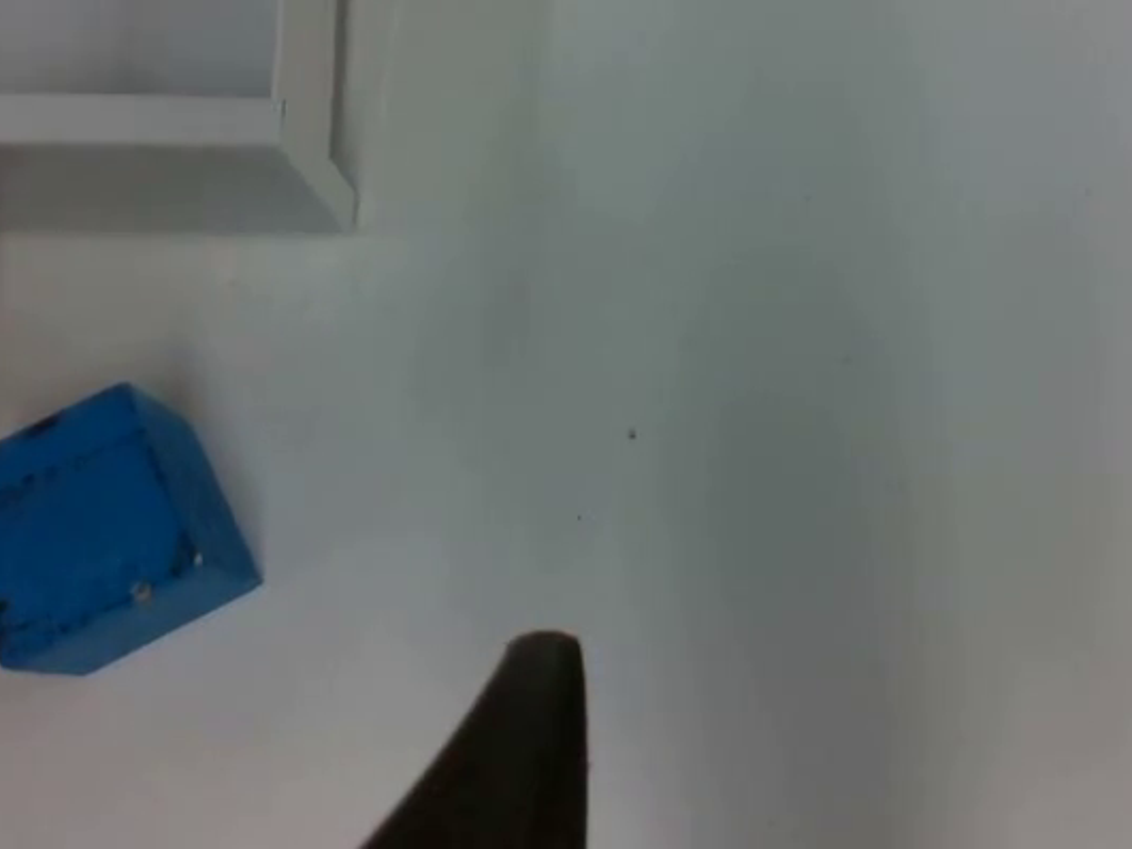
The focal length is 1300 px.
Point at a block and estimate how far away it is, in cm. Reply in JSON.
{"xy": [99, 532], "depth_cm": 30.0}
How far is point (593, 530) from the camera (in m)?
0.349
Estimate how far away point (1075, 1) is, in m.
0.389
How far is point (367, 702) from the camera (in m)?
0.338
